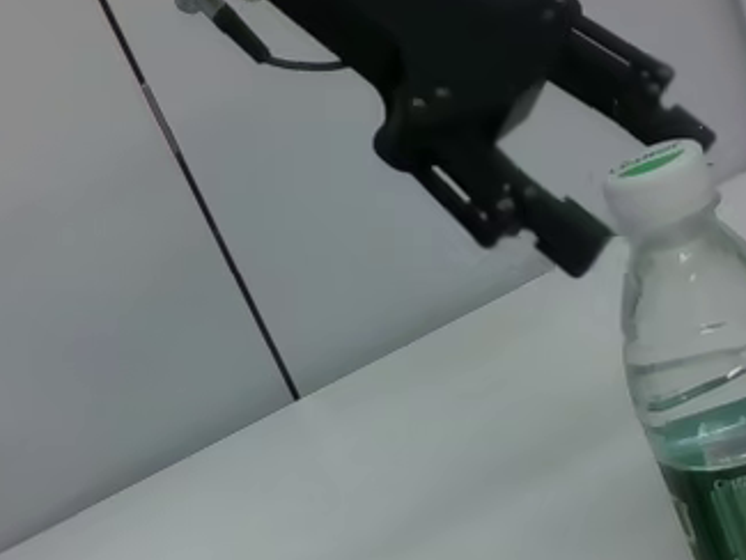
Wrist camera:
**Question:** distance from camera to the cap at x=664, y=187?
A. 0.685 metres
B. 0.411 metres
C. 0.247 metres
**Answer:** B. 0.411 metres

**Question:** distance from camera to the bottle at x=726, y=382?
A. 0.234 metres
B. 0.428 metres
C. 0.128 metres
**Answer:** B. 0.428 metres

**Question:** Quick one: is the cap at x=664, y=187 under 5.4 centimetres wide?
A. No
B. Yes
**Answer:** B. Yes

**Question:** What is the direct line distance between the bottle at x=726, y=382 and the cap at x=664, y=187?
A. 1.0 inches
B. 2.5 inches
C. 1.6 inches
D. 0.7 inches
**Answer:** B. 2.5 inches

